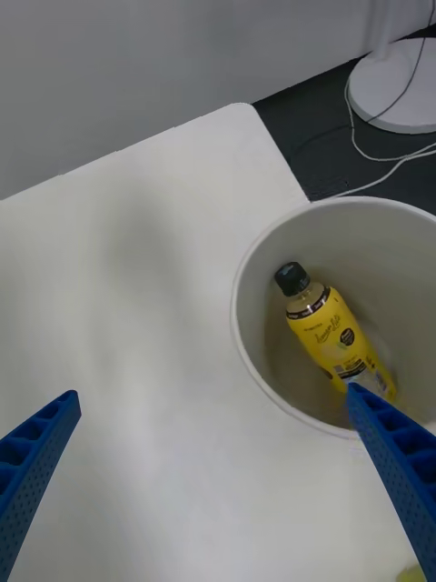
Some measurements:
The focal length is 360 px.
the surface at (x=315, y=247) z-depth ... 0.38 m
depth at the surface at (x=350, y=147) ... 1.58 m
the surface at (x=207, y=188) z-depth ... 0.67 m
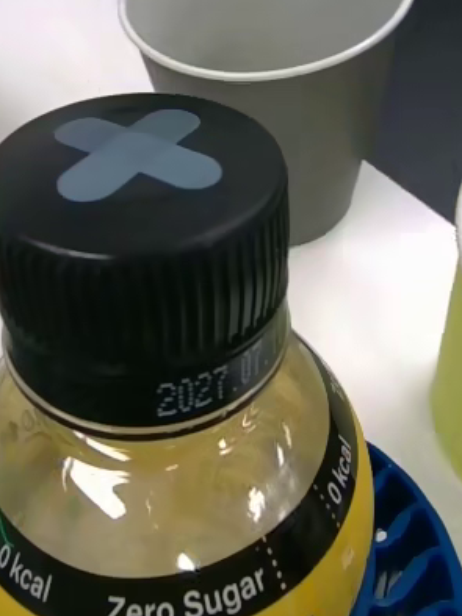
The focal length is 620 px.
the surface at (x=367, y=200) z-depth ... 0.60 m
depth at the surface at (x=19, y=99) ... 0.72 m
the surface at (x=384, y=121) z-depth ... 1.64 m
